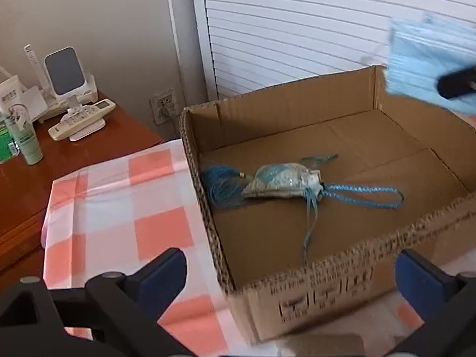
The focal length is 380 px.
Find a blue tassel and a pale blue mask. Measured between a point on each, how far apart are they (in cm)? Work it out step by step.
Blue tassel: at (224, 184), depth ≈ 35.4 cm
Pale blue mask: at (437, 47), depth ≈ 23.4 cm
Gap in the image plane ≈ 19.0 cm
Depth gap = 35.4 − 23.4 = 12.0 cm
Distance = √(gap in the image plane² + depth gap²) = √(19.0² + 12.0²) = 22.5 cm
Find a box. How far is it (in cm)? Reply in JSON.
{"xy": [291, 289], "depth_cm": 22.5}
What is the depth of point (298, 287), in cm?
22.7
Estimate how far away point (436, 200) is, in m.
0.344
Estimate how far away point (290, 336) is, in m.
0.256
